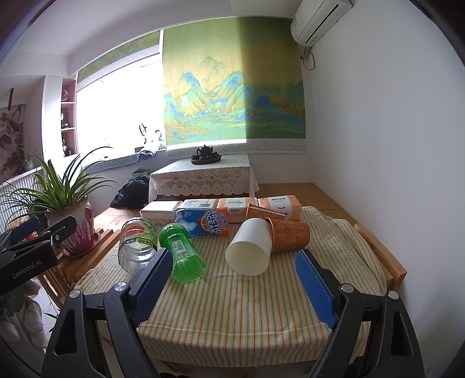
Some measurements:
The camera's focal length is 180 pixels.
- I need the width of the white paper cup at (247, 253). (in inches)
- 2.6 inches
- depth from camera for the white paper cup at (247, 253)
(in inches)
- 10.9 inches
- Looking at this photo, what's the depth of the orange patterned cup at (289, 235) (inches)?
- 12.7 inches
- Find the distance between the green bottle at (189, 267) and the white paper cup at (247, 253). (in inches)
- 3.8 inches
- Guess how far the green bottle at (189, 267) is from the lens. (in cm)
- 26.8 centimeters
